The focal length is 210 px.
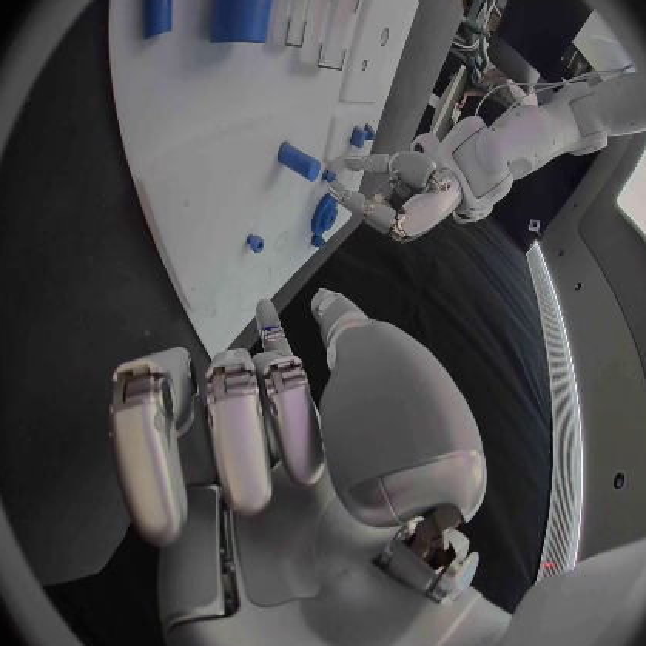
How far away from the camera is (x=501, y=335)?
1048 mm

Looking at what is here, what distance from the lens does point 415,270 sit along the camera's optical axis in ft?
3.345

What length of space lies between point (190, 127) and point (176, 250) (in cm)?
6.6

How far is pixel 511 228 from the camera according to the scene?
2127 mm

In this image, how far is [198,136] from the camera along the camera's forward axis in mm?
96

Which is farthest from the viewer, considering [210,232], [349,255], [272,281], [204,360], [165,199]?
[349,255]

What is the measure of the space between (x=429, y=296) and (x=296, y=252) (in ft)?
2.849

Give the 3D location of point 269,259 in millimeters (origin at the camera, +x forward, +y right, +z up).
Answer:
(262, -70, 66)

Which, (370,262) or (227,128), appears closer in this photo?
(227,128)

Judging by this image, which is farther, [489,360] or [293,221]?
[489,360]

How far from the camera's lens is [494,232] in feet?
6.261

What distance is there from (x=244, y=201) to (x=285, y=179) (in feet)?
0.173

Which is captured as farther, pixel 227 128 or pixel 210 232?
pixel 210 232

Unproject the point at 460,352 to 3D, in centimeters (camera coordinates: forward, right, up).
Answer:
(87.7, 67.0, -11.2)

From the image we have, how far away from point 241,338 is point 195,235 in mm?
192

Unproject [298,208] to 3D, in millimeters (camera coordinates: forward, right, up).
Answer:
(252, -32, 117)

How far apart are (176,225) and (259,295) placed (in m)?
0.177

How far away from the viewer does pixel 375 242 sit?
0.999 m

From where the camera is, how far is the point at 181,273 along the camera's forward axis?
135 millimetres

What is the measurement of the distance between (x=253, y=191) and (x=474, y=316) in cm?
129.1

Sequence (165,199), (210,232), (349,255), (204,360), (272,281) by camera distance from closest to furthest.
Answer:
(165,199) < (210,232) < (204,360) < (272,281) < (349,255)

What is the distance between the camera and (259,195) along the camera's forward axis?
0.554 feet

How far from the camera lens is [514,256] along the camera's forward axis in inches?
73.23
